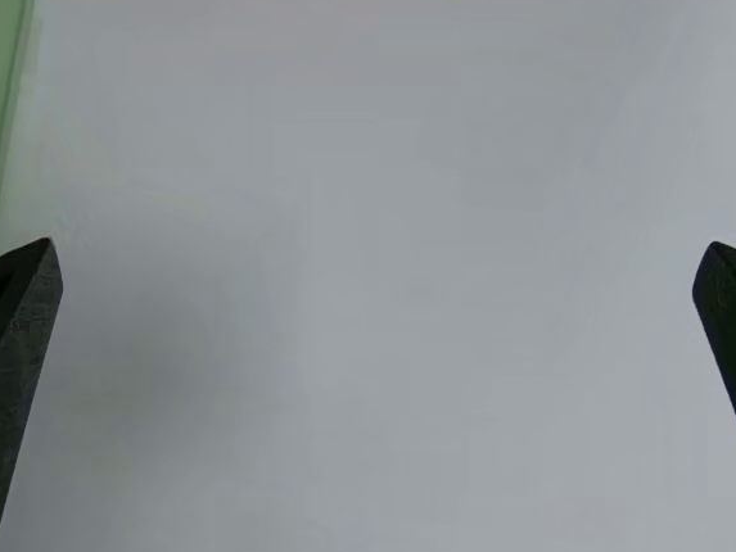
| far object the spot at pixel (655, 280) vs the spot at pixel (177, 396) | the spot at pixel (655, 280) |
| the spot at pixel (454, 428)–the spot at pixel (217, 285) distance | 12.9 centimeters |
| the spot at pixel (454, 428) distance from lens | 39.3 centimeters |
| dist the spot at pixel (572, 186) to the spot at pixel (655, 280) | 6.4 centimeters |
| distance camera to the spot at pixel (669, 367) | 42.6 centimeters |
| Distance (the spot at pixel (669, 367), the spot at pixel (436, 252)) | 13.1 centimeters |
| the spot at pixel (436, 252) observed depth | 41.6 centimeters |
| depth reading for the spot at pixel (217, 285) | 38.7 centimeters |
